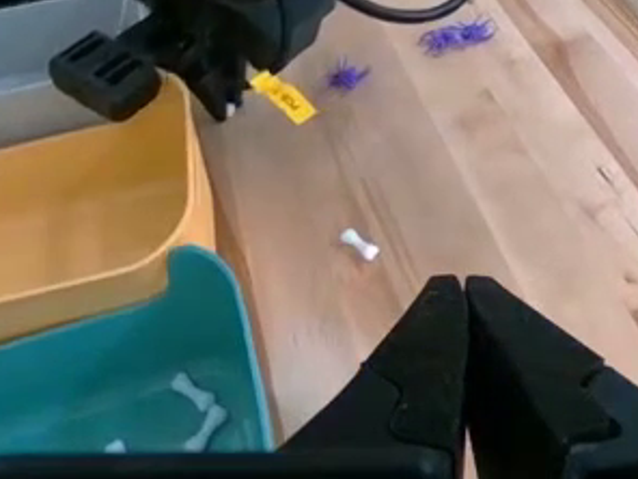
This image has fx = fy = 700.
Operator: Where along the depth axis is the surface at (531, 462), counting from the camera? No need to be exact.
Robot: approx. 7cm
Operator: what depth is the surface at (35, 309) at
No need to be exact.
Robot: approx. 33cm
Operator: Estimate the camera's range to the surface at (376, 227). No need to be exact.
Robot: approx. 40cm
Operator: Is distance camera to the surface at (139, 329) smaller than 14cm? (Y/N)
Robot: N
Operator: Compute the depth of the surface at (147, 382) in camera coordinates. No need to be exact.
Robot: approx. 37cm
